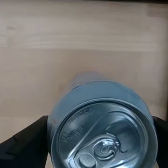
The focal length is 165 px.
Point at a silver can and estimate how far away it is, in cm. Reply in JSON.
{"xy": [102, 135], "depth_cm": 8.4}
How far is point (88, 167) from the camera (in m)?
0.085
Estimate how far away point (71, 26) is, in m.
0.212
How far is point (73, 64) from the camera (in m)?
0.221
